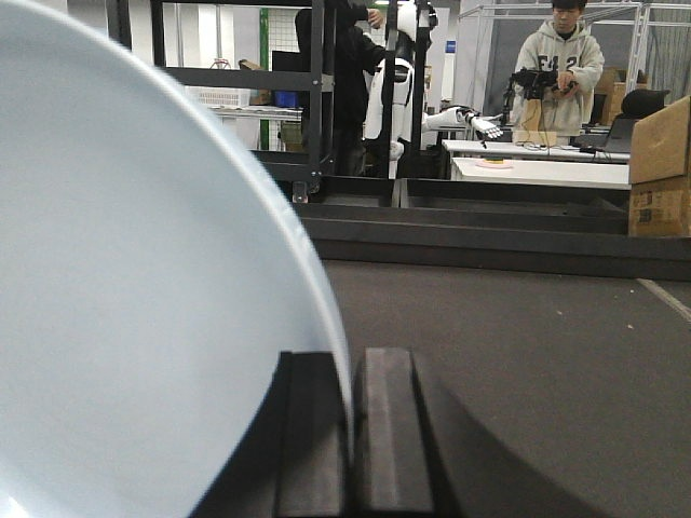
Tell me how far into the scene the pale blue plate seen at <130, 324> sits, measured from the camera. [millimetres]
Roughly 148 mm from the viewpoint.

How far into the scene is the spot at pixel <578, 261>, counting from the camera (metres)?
It's 1.011 m away.

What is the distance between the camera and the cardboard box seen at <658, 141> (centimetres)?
106.0 cm.

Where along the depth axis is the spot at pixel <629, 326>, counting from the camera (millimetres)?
Maybe 810 mm.

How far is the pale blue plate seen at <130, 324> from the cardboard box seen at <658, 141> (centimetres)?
Best guess: 115.5 cm.

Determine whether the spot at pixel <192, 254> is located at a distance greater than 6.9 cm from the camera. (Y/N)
Y.

